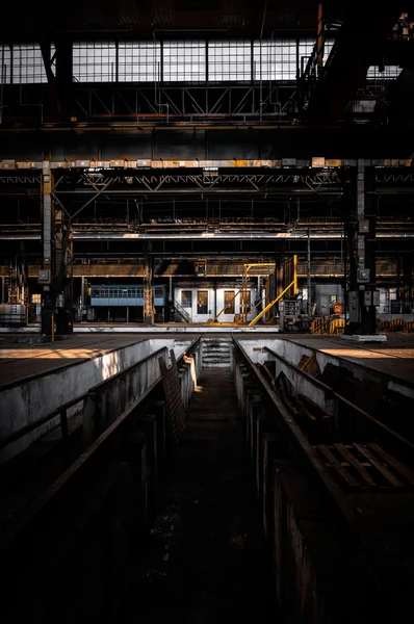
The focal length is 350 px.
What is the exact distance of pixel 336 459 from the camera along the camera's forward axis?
3670 millimetres

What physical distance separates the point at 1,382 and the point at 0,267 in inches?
1149

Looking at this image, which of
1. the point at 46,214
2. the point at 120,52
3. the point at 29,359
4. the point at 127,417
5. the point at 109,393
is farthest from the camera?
the point at 120,52

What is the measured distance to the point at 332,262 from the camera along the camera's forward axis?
101 ft

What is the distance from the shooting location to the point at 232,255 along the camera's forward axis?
1129 inches

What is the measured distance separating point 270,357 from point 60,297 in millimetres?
8126

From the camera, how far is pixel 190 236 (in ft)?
76.3

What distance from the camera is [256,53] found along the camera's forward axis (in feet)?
49.8

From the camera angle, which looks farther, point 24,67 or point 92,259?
point 92,259

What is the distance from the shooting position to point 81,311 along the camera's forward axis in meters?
30.9

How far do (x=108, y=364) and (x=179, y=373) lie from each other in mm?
2472

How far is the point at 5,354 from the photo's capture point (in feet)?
29.3

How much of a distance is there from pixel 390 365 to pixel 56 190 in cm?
1280

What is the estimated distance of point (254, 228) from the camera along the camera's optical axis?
80.6 ft

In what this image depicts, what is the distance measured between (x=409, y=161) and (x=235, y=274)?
19.7 metres

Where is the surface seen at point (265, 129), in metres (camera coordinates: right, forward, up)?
(2.09, 12.42, 6.49)

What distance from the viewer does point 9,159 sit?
1278cm

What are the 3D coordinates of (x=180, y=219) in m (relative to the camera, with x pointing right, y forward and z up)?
(-1.96, 25.83, 6.80)

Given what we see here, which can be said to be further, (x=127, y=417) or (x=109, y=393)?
(x=109, y=393)

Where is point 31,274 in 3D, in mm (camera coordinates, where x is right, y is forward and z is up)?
(-15712, 31328, 3404)

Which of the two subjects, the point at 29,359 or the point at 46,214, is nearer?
the point at 29,359

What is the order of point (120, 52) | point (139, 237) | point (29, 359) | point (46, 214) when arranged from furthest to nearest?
point (139, 237)
point (120, 52)
point (46, 214)
point (29, 359)

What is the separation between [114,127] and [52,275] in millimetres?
5714
